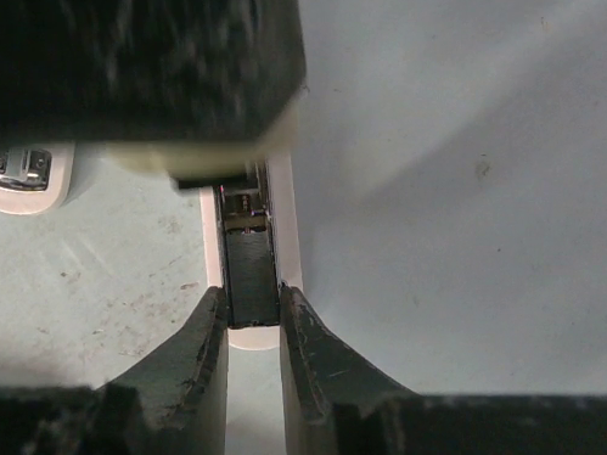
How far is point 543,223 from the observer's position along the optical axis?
7.03 inches

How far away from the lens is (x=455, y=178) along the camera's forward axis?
0.178 m

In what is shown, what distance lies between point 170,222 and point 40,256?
4.5 cm

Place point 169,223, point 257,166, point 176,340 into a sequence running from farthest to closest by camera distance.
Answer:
point 169,223 > point 257,166 > point 176,340

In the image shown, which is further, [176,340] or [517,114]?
[517,114]

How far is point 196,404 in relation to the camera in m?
0.070

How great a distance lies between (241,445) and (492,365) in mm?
86

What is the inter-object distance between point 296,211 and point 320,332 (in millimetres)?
72

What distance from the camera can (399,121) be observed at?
0.177 m

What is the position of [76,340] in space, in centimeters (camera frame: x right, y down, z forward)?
(-7.5, 3.7, 16.6)

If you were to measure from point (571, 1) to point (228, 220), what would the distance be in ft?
0.453

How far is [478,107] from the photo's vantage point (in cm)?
17.9

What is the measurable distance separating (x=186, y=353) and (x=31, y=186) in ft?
0.321

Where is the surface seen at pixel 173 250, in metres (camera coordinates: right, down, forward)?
(-0.043, 0.007, 0.170)

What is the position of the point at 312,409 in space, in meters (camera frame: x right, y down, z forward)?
(0.001, 0.024, 0.068)

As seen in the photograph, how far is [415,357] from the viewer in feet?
0.569

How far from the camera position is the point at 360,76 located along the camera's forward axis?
0.582ft

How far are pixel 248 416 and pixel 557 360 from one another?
0.335 feet

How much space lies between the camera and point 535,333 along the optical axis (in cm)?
17.6

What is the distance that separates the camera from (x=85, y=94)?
4.3 cm

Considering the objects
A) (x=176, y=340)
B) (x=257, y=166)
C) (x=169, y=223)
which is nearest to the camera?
(x=176, y=340)

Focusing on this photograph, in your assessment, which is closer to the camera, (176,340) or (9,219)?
(176,340)
